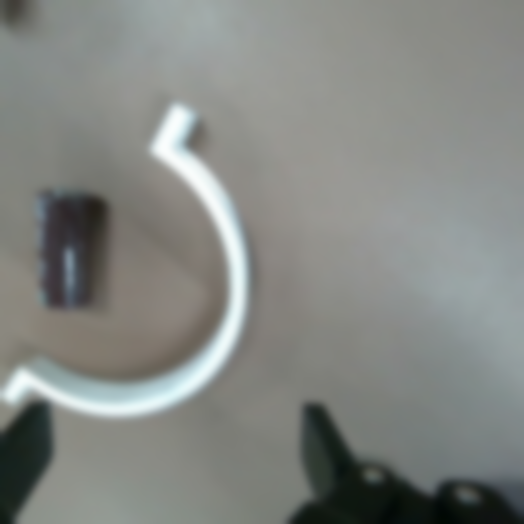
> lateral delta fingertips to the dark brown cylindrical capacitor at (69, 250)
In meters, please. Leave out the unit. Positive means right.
-0.060
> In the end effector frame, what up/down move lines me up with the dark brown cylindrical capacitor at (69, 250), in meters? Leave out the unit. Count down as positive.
-0.065
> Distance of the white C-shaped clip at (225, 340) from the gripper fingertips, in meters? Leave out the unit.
0.068
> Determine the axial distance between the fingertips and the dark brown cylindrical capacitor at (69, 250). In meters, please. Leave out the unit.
0.064
